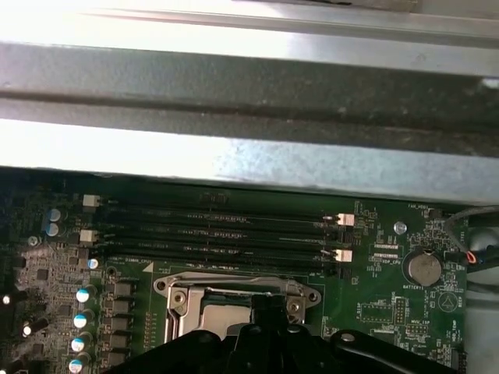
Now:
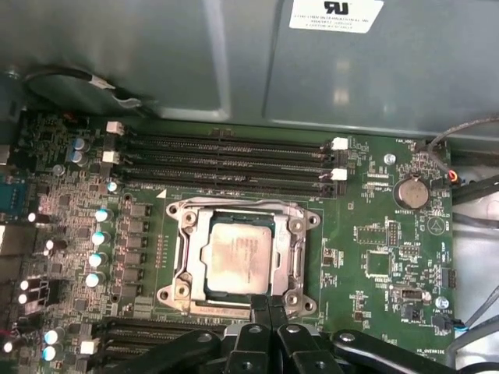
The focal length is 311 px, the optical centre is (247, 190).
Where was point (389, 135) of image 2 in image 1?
[401, 200]
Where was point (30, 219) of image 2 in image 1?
[5, 301]
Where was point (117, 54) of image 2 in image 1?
hidden
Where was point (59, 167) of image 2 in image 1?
[35, 238]
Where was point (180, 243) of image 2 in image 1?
[169, 324]
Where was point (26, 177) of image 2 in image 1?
[1, 249]
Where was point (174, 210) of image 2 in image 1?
[162, 286]
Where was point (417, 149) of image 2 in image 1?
[431, 217]
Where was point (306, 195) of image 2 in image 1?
[306, 271]
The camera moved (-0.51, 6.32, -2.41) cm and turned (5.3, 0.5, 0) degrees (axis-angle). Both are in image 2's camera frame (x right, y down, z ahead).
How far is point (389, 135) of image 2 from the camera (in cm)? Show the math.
In image 1: (401, 200)
Lens distortion: small
With the camera's turn undone = (401, 200) rotated by (-5.3, -0.5, 0) degrees = (399, 229)
Disparity in y = 229 - 135 = 94 px
Pixels from centre = 229 - 190 = 39 px
Depth = (focal length · move down - pixels from centre · move ahead) / disparity = (311 · 6.32 - 39 · (-2.41)) / 94 = (1965.52 - (-93.99)) / 94 = 2059.51 / 94 = 21.9 cm
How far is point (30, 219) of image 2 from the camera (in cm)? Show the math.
In image 1: (5, 301)
Lens distortion: small
With the camera's turn undone = (5, 301) rotated by (-5.3, -0.5, 0) degrees = (-9, 336)
Disparity in y = 336 - 219 = 117 px
Pixels from centre = 336 - 190 = 146 px
Depth = (focal length · move down - pixels from centre · move ahead) / disparity = (311 · 6.32 - 146 · (-2.41)) / 117 = (1965.52 - (-351.86)) / 117 = 2317.38 / 117 = 19.8 cm
